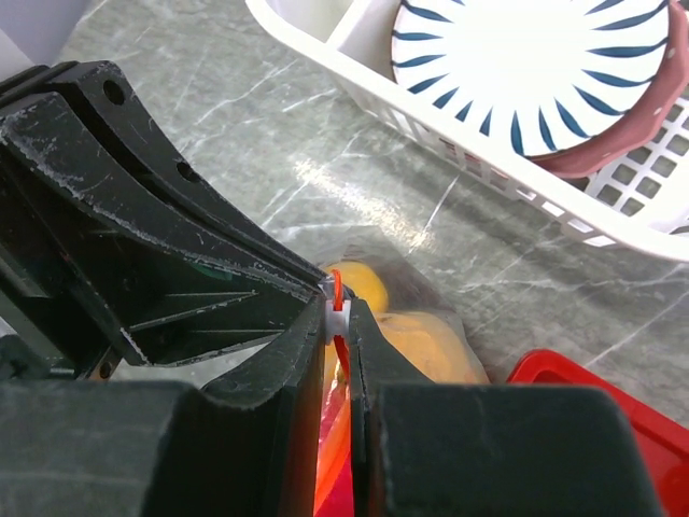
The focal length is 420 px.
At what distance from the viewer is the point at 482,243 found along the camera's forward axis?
0.389 meters

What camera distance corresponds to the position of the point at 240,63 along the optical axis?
0.464m

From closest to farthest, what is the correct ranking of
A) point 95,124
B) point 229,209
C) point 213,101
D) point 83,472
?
1. point 83,472
2. point 95,124
3. point 229,209
4. point 213,101

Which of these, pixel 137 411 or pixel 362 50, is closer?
pixel 137 411

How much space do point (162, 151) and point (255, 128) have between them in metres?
0.328

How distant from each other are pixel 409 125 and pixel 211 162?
0.224 m

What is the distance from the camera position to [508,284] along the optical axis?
1.251 ft

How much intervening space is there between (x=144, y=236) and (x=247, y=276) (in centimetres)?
3.4

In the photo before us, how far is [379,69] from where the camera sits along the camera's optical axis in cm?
37.3

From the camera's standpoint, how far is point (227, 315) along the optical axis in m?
0.162

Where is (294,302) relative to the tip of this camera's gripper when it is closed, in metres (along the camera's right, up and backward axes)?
(-0.016, 0.002, -0.004)

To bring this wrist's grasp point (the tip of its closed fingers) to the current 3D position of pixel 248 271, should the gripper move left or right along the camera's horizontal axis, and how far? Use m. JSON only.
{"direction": "left", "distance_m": 0.030}

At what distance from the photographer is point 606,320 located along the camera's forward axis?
361mm

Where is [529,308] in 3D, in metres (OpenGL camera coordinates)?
(0.157, -0.047, -0.375)

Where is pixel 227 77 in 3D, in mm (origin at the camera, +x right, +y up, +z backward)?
(-138, 199, -466)

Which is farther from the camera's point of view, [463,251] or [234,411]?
[463,251]

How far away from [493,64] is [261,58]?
0.831 feet

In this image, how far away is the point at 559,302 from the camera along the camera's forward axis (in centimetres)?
37.0

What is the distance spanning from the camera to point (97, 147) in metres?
0.122

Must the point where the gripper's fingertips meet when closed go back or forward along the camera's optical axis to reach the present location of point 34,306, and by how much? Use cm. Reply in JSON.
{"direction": "back", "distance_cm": 1.9}

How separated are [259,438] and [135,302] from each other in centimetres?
12.1

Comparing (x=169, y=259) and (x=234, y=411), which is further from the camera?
(x=169, y=259)

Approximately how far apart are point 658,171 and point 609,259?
0.084 m

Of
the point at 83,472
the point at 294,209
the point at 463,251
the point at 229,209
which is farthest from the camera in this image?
the point at 294,209

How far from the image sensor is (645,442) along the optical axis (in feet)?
1.122

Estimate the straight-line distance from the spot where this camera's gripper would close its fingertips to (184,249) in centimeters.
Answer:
5.4

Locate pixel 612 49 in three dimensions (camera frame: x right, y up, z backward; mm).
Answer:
(194, 155, -313)
